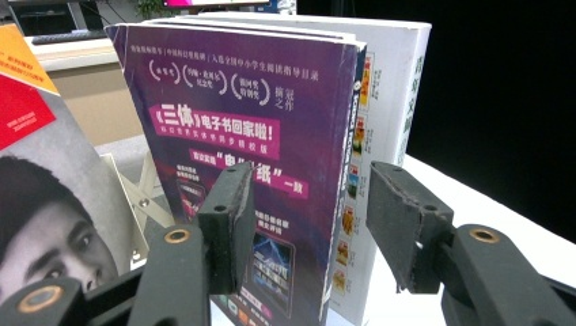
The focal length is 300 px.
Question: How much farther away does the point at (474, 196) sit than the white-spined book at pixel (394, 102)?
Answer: Approx. 0.273m.

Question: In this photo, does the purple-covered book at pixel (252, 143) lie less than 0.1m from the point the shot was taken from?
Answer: No.

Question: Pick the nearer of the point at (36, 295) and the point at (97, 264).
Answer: The point at (36, 295).

